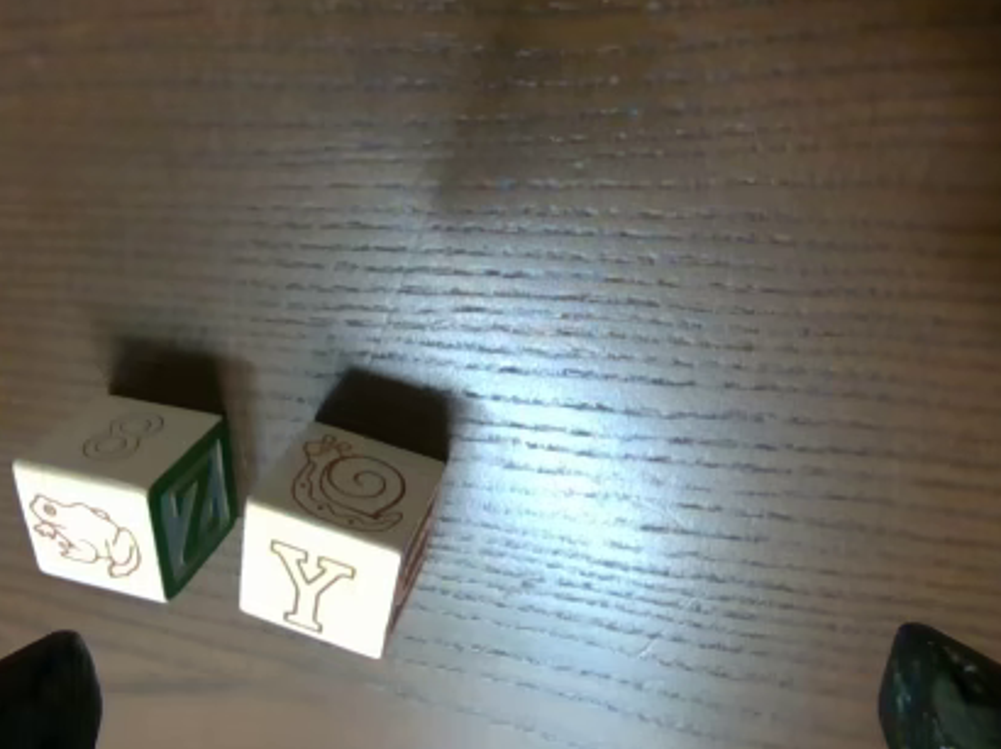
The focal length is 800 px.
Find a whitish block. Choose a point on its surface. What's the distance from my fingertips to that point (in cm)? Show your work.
Where the fingertips would meet: pixel (472, 697), depth ≈ 9.5 cm
Whitish block: pixel (338, 528), depth ≈ 14.0 cm
Forward = object depth - fingertip depth = 14.0 - 9.5 = 4.5 cm
Right of the fingertips ≈ -2.4 cm
Down from the fingertips ≈ -1.3 cm
Total distance = √(forward² + right² + down²) = √(4.5² + (-2.4)² + (-1.3)²) = 5.3 cm
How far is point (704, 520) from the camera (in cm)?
15.4
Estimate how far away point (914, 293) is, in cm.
12.5
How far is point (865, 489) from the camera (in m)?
0.143
